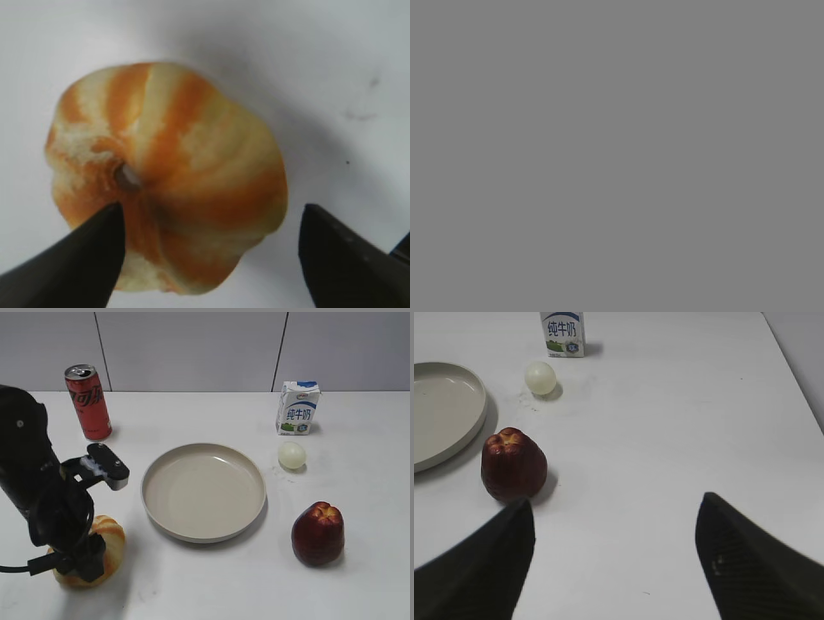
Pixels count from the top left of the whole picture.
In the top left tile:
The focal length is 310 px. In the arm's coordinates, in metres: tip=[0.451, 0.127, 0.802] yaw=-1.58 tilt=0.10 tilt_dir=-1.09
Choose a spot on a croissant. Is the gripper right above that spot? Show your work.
Croissant: pixel (172, 141)
Spot straight below the gripper: (212, 230)
Gap right in the image ≈ -0.014 m
Gap up in the image ≈ 0.037 m
Image right, in the arm's axes = (cos(yaw), sin(yaw)) = (cos(-1.58), sin(-1.58)) = (-0.009, -1.000)
Image up, in the arm's axes = (-sin(yaw), cos(yaw)) = (1.000, -0.009)
Move = gap right × image right + gap up × image up = -0.014 × (-0.009, -1.000) + 0.037 × (1.000, -0.009) = (0.037, 0.014) m
Goal = tip + move = (0.451, 0.127) + (0.037, 0.014) = (0.488, 0.141) m
Distance to move = √(0.037² + 0.014²) = 0.040 m
Lined up (within 0.02 m)? 0.040 ≥ 0.02, so no
